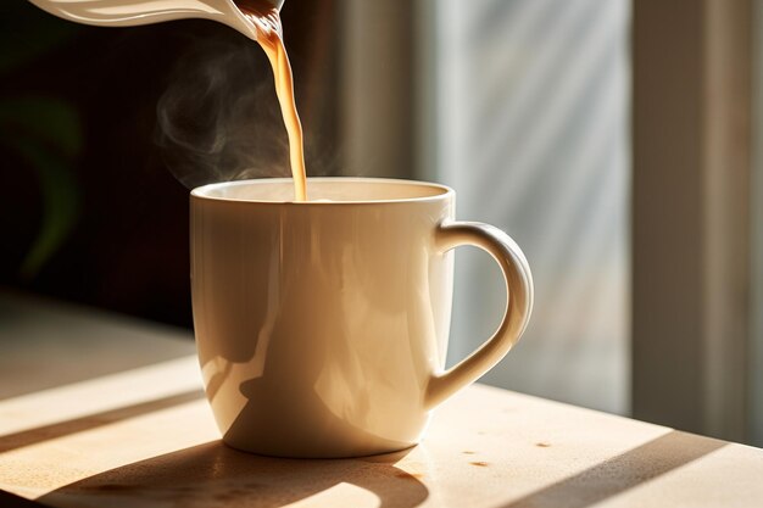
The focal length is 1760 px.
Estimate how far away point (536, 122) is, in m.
0.76
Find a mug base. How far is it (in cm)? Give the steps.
Pixel: (317, 452)
Opposite edges: (222, 440), (417, 445)
Size in the image = √((417 - 222)² + (445 - 440)²) = 195 px
Real size ≈ 6.3 cm
Distance from the camera = focal length · real size / size in the image = 1760 · 6.3 / 195 = 56.9 cm
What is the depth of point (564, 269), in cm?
75.3
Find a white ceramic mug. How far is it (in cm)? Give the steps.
Pixel: (335, 310)
Opposite edges: (196, 329), (530, 285)
Size in the image = √((530 - 196)² + (329 - 285)²) = 337 px
Real size ≈ 10.7 cm
Distance from the camera = focal length · real size / size in the image = 1760 · 10.7 / 337 = 55.9 cm
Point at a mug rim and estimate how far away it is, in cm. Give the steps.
Pixel: (322, 179)
Opposite edges: (190, 191), (454, 191)
Size in the image = 454 - 190 = 264 px
Real size ≈ 8.7 cm
Distance from the camera = focal length · real size / size in the image = 1760 · 8.7 / 264 = 58.0 cm
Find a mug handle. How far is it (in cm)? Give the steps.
Pixel: (512, 305)
Opposite edges: (466, 385), (497, 229)
Size in the image = √((497 - 466)² + (385 - 229)²) = 159 px
Real size ≈ 5.1 cm
Distance from the camera = focal length · real size / size in the image = 1760 · 5.1 / 159 = 56.5 cm
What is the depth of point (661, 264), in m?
0.67
